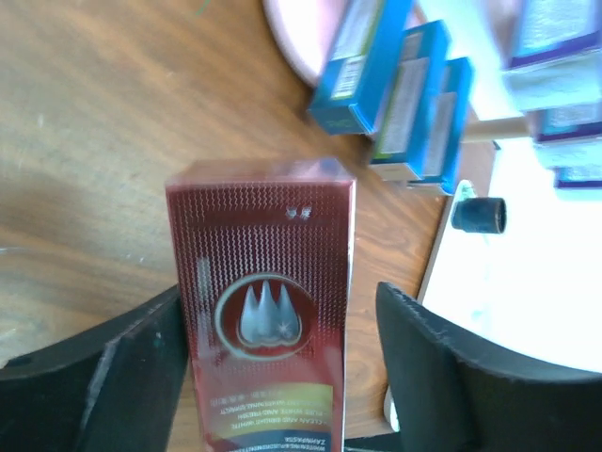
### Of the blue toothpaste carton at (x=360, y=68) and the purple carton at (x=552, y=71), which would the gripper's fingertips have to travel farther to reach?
The blue toothpaste carton.

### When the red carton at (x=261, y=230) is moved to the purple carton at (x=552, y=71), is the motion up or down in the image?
Up.

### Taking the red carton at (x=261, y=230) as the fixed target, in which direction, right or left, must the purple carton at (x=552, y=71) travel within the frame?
Left.

